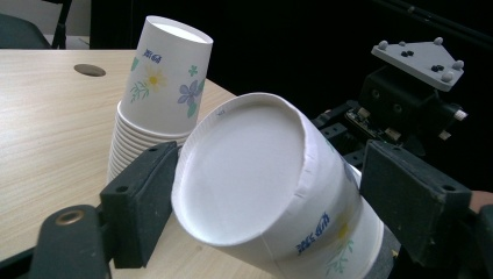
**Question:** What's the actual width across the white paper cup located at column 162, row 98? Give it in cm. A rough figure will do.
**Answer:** approximately 6 cm

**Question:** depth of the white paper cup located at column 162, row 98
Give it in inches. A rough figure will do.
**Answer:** approximately 8 in

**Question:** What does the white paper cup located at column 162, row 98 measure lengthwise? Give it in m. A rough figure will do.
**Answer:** approximately 0.10 m

